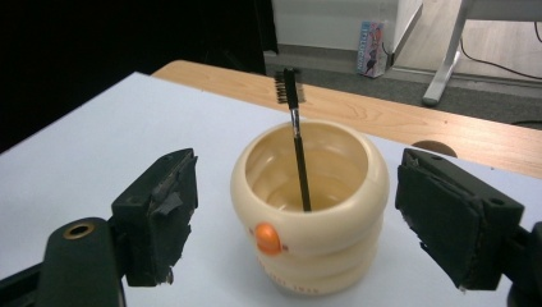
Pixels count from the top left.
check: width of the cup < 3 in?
No.
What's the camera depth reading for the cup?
Around 6.0 in.
